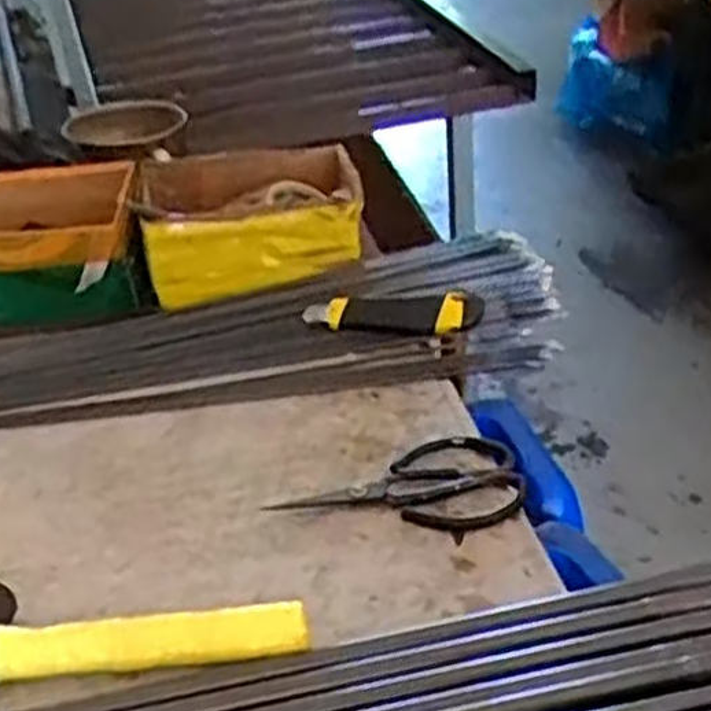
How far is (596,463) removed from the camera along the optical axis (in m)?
2.08

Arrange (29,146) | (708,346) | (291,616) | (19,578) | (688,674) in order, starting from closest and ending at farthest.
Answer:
(688,674)
(291,616)
(19,578)
(29,146)
(708,346)

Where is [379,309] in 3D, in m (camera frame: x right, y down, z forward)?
(0.022, -0.040, 0.950)

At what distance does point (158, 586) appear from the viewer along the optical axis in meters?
0.71

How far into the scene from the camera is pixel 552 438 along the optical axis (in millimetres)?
2146

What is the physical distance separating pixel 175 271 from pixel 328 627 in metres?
0.45

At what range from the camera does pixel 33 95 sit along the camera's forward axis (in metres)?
1.82

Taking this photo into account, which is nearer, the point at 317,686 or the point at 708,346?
the point at 317,686

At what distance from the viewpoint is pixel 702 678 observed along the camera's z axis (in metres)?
0.56

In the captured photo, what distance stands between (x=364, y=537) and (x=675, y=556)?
1260mm

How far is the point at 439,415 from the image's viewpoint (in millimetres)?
856

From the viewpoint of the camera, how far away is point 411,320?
946 mm

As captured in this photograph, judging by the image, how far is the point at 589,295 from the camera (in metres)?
2.72

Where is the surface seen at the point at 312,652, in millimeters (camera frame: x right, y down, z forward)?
(-27, 181, 626)

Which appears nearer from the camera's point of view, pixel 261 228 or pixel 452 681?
pixel 452 681

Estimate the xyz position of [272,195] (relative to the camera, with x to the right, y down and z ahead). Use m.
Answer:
(-0.079, -0.152, 1.039)

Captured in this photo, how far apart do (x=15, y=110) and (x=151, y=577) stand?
2.830 ft

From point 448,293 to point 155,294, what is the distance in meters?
0.28

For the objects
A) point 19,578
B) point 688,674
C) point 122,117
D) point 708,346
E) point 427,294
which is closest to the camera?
point 688,674

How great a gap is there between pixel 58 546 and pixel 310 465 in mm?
196

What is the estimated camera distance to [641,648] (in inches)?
23.39

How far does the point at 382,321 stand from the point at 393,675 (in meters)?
0.41
